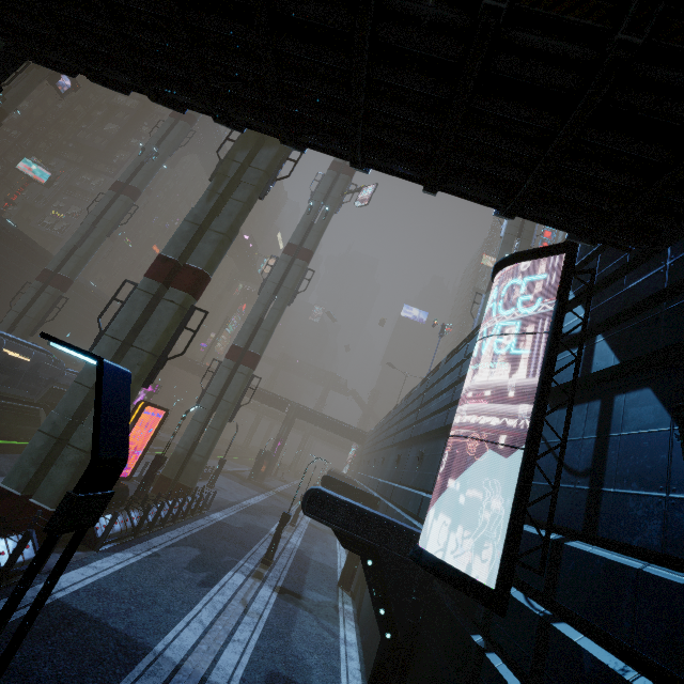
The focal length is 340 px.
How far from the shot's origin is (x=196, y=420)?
21750 millimetres

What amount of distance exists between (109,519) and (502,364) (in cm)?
1389

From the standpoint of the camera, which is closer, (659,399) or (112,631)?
(659,399)

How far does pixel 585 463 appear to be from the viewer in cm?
504

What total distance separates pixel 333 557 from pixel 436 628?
754 inches

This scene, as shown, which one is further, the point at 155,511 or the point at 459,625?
the point at 155,511

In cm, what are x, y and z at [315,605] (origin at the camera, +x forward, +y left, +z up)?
(1485, 114, -1144)

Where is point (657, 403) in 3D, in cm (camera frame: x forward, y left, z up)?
(420, -388, -76)

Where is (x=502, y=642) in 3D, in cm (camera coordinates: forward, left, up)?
(497, -234, -437)

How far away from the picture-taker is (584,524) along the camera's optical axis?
462 centimetres

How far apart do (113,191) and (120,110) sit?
4149cm

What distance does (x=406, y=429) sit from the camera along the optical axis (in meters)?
21.0

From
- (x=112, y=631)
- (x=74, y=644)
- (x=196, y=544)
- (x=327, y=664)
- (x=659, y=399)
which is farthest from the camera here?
(x=196, y=544)

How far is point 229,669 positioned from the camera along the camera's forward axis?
882 centimetres

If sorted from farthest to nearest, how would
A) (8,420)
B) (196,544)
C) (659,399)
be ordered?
1. (8,420)
2. (196,544)
3. (659,399)

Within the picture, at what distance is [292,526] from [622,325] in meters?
28.2

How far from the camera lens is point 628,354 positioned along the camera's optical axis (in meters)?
4.69

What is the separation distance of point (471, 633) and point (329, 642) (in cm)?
902

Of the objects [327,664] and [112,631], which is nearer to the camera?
[112,631]

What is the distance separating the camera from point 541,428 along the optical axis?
5.54m

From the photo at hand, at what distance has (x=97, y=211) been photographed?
27.0 metres

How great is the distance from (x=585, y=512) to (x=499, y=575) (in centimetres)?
149

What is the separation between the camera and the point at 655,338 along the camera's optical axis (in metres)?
4.34
